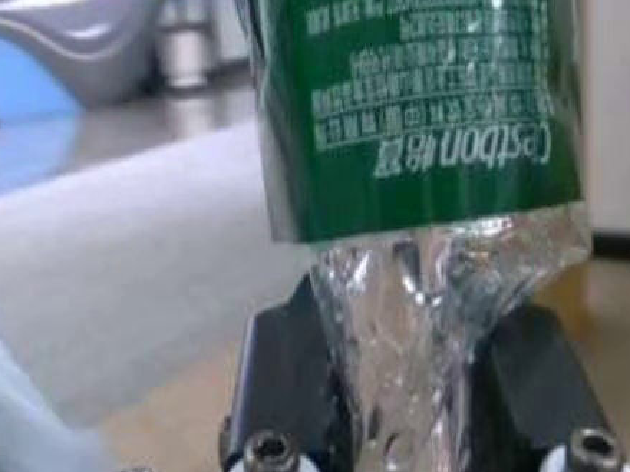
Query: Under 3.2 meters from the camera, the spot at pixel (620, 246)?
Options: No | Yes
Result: Yes
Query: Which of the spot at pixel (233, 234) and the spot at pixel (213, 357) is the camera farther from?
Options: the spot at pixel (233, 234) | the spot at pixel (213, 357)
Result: the spot at pixel (233, 234)
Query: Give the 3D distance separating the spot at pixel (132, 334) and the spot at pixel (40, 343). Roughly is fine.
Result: 0.2 meters
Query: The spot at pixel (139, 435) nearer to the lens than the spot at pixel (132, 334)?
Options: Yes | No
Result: Yes
